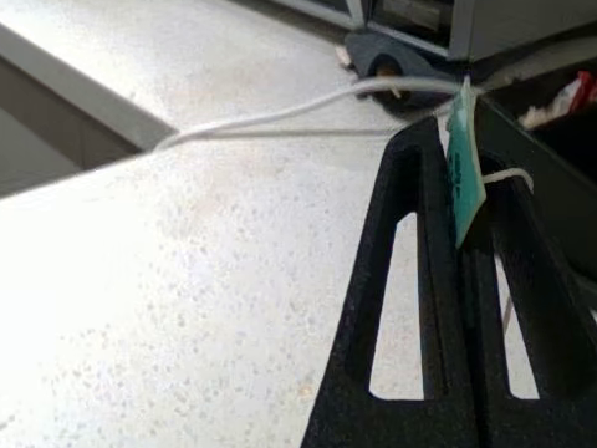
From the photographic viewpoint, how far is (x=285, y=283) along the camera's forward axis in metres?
0.46

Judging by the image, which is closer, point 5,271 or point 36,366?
point 36,366

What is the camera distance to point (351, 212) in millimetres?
523

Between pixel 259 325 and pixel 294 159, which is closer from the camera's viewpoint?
pixel 259 325

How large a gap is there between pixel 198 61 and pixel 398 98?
197mm

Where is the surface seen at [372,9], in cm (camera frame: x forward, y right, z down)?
(71.4, 6.8, -19.0)

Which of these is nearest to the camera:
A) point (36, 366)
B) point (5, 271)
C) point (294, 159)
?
point (36, 366)

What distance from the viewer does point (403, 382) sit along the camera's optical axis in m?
0.39

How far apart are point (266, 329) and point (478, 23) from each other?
37.0 centimetres

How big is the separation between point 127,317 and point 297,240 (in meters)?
0.12

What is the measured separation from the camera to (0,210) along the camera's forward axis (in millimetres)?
518

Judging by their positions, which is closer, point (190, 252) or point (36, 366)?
point (36, 366)

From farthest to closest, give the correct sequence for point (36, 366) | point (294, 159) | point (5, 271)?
1. point (294, 159)
2. point (5, 271)
3. point (36, 366)

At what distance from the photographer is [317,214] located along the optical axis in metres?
0.52

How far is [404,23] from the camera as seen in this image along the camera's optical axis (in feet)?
2.27

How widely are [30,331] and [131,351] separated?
5.4 cm

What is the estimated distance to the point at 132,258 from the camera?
18.78 inches

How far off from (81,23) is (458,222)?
0.78 meters

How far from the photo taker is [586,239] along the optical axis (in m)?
0.43

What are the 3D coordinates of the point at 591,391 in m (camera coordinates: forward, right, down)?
(0.082, 0.031, 0.017)

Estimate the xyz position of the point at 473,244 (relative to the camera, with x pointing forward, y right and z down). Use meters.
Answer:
(0.105, 0.023, 0.003)

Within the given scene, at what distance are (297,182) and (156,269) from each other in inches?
5.07

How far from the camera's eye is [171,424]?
370 mm
